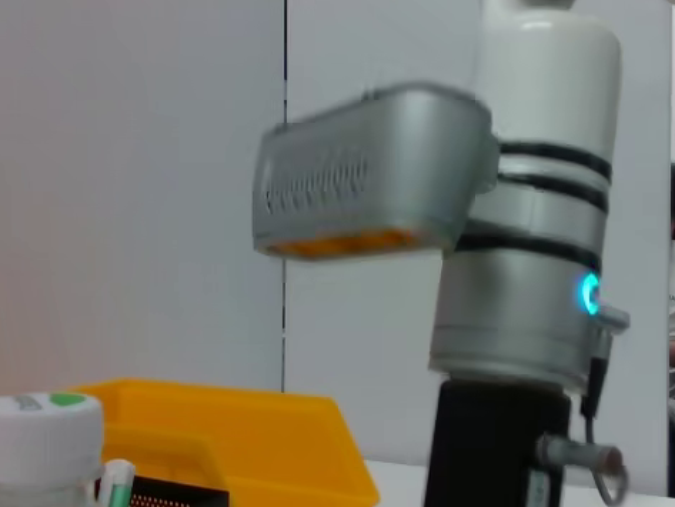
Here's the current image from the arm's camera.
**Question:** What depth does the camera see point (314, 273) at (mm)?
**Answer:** 963 mm.

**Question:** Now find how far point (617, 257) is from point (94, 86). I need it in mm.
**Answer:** 503 mm.

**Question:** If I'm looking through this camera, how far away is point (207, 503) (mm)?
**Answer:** 377 mm.

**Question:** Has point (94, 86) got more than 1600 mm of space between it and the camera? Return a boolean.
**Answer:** False

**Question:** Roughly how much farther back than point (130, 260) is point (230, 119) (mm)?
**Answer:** 135 mm.

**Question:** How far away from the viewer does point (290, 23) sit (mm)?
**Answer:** 978 mm.

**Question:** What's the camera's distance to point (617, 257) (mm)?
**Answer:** 837 mm.

